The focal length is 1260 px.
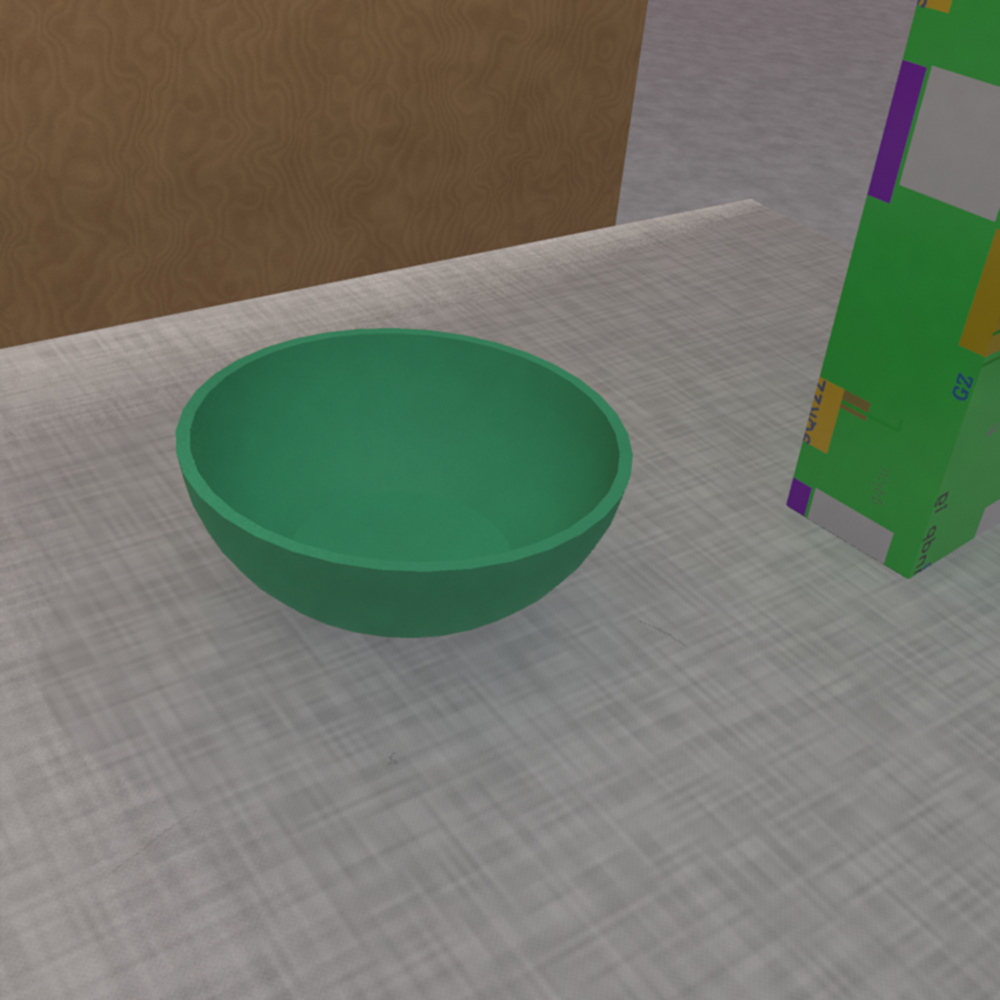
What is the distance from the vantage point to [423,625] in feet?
0.85

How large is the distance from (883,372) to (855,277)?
24 mm

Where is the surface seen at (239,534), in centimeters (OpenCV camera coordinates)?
(-5.2, 0.7, 25.1)

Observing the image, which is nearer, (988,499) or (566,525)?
(566,525)

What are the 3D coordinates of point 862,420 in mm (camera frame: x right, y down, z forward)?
(90, -20, 313)

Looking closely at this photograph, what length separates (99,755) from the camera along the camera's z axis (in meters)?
0.25

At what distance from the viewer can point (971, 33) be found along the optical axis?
261 mm

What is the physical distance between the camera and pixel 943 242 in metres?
0.28

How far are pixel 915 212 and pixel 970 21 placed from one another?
0.04 m

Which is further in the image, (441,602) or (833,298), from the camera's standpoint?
(833,298)

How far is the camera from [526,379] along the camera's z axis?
1.045 feet

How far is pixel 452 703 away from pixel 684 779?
0.05 m

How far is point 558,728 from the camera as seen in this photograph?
26.5cm

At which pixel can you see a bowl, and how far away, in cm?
(402, 476), 32.6 cm

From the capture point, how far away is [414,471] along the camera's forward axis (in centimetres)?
32.7

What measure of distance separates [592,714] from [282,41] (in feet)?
1.05

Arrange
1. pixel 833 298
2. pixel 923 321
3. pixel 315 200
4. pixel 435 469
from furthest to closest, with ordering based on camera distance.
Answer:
pixel 315 200 > pixel 833 298 > pixel 435 469 > pixel 923 321

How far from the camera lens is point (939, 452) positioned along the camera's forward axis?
0.30 m
